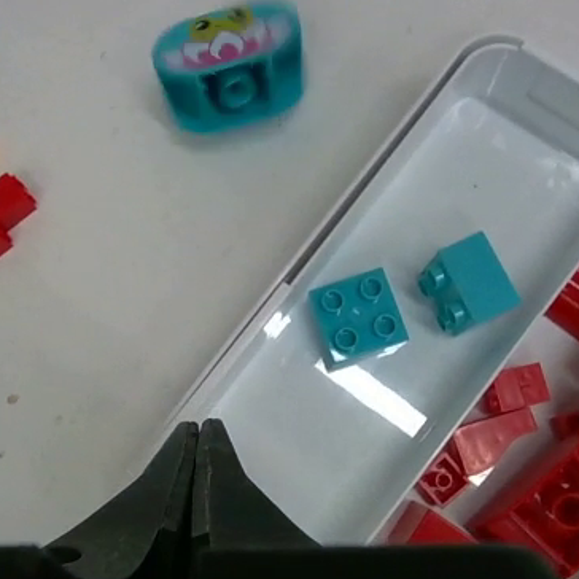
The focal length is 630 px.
1. In this frame rotated by 180 degrees, is the small teal brick at (357, 315) to the left or right of the teal lego at (226, 62)?
left
2. If the picture were mirrored vertically, on which side of the teal lego at (226, 62) would the small teal brick at (357, 315) show up, left or right?
right
